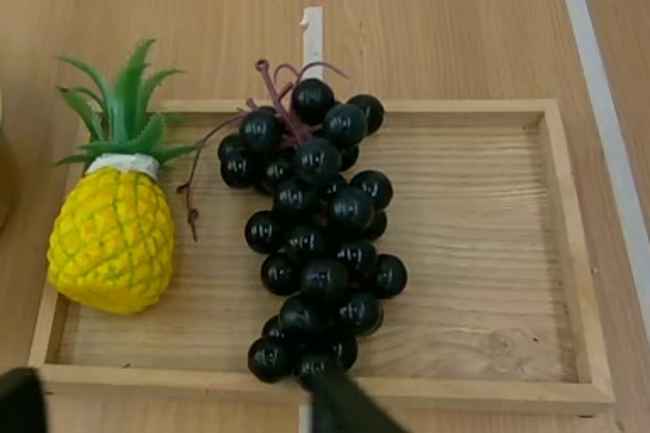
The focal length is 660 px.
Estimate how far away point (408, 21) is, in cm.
41.2
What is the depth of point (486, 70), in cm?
39.0
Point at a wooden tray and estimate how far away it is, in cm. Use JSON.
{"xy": [491, 330], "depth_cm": 31.2}
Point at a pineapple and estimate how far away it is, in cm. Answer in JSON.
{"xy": [109, 245], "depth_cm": 28.6}
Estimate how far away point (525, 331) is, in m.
0.310
